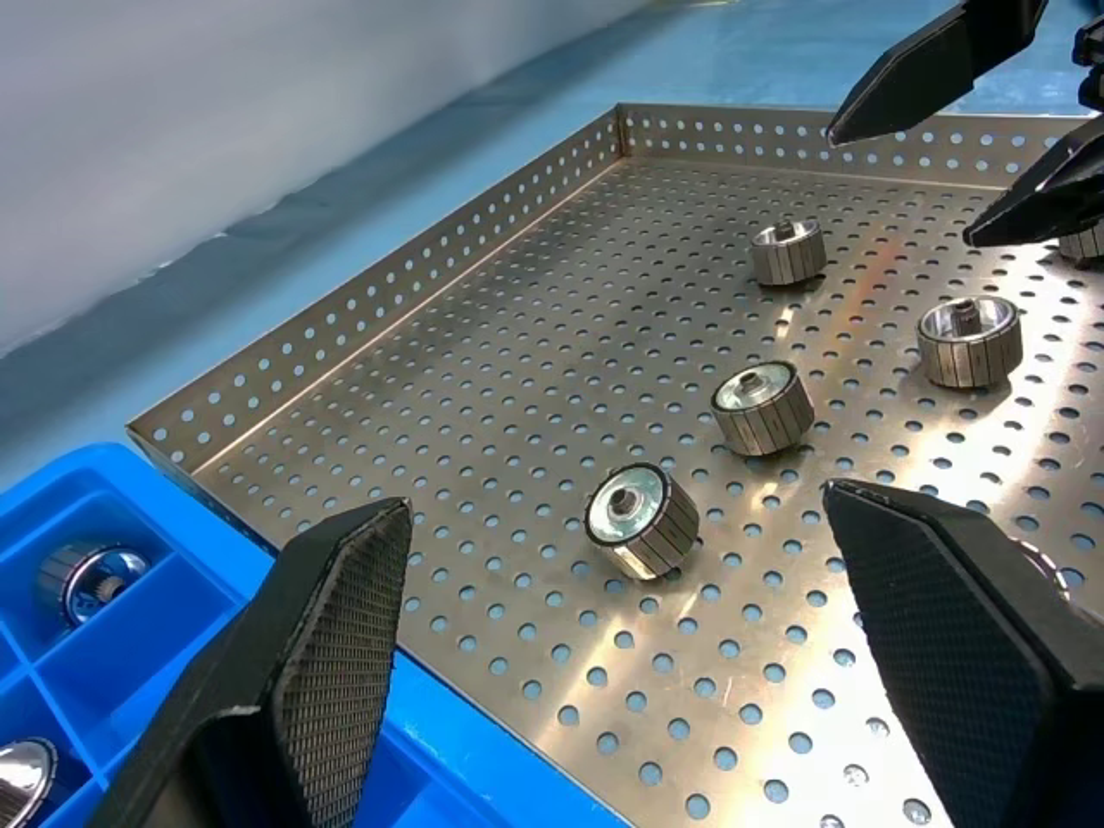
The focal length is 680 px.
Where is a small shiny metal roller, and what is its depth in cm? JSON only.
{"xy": [761, 406], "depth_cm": 24.9}
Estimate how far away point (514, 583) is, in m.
0.241
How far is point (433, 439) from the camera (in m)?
0.312
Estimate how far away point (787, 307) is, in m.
0.330
